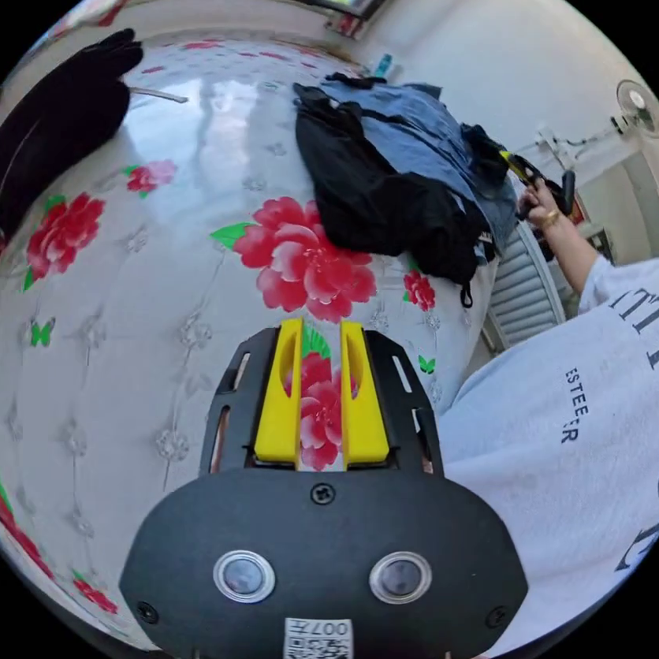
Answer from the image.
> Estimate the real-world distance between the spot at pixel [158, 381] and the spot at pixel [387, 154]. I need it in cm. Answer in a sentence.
As the crow flies, the spot at pixel [158, 381] to the spot at pixel [387, 154] is 60.7 centimetres.
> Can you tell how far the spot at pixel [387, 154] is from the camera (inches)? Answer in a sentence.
The distance between the lens and the spot at pixel [387, 154] is 16.5 inches.
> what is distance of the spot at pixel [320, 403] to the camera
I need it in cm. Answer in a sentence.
The range from the camera to the spot at pixel [320, 403] is 22.8 centimetres.
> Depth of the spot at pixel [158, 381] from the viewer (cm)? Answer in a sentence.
Looking through the camera, the spot at pixel [158, 381] is about 16.6 centimetres away.
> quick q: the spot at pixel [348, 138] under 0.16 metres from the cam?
Nope
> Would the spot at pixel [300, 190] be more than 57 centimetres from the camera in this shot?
Nope
